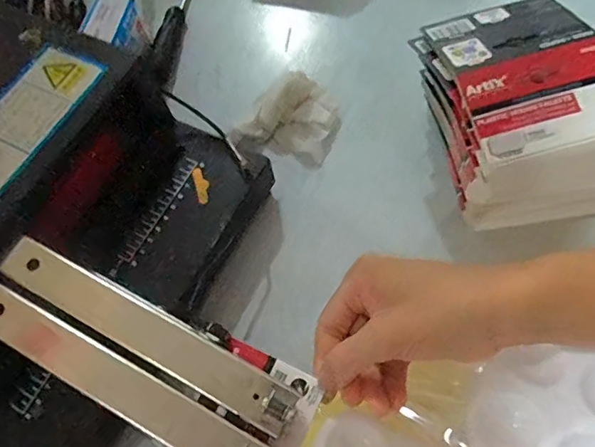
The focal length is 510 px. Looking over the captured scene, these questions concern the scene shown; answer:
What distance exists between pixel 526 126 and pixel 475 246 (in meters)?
0.103

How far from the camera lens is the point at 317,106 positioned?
45.2cm

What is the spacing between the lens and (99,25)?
0.435 meters

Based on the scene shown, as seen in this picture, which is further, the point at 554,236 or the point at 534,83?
the point at 554,236

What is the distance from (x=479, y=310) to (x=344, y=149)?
234 mm

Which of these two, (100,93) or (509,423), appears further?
(100,93)

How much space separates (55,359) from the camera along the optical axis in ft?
0.911

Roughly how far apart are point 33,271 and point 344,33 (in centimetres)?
35.5

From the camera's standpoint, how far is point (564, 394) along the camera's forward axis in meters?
0.276

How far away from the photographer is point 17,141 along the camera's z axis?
0.323 meters

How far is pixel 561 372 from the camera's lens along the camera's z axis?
11.12 inches

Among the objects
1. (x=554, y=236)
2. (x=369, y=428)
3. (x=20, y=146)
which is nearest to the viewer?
(x=369, y=428)

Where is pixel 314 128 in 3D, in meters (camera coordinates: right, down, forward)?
(0.015, -0.083, 0.444)

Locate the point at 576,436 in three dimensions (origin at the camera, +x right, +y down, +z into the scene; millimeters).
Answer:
(145, 111, 265)

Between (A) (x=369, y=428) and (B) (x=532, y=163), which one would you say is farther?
(B) (x=532, y=163)

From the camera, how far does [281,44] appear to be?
1.683 ft

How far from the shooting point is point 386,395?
0.899 feet

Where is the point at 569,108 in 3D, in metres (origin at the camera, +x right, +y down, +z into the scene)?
(0.172, -0.073, 0.322)

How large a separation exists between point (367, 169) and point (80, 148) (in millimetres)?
228

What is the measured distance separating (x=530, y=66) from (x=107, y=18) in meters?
0.341

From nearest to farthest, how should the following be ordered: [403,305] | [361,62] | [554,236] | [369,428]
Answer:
[403,305] → [369,428] → [554,236] → [361,62]

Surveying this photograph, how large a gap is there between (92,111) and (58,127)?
26 mm

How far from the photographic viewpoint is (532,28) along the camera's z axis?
0.352 metres
